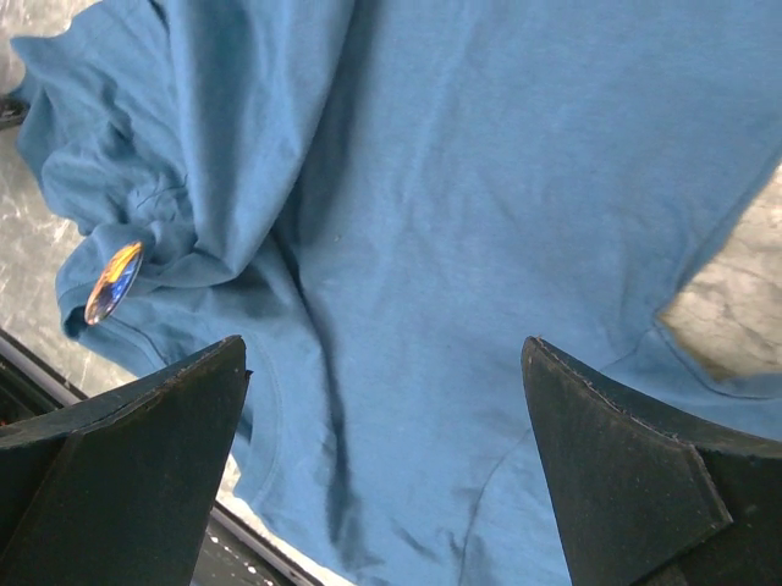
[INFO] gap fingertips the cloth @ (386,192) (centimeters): 13
